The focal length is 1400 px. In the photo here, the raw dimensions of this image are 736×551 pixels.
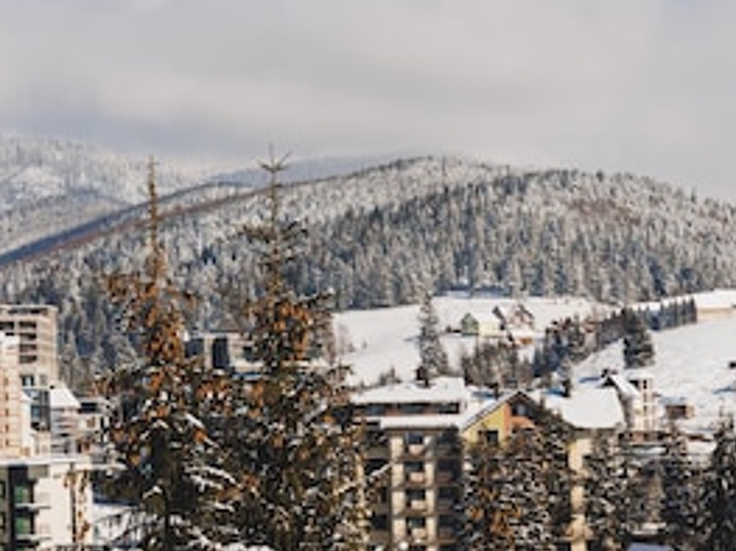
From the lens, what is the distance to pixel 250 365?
56.9ft

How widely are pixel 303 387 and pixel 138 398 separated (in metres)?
1.96

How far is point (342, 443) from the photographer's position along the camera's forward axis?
53.2 feet

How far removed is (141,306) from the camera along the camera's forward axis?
49.7ft

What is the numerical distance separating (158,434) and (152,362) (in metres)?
0.95

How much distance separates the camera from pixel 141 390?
593 inches

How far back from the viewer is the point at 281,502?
1571 cm

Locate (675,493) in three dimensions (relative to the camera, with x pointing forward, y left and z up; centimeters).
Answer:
(7332, -1642, -1163)

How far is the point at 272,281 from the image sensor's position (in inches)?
676

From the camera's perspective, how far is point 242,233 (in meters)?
17.0

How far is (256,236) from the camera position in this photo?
1690 centimetres

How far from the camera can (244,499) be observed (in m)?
15.4

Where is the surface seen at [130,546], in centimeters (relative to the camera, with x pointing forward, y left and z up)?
(1523, 260, -297)

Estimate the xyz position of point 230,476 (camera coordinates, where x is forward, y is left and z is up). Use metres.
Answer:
(15.00, 1.48, -2.17)

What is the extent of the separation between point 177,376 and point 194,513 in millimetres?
1482
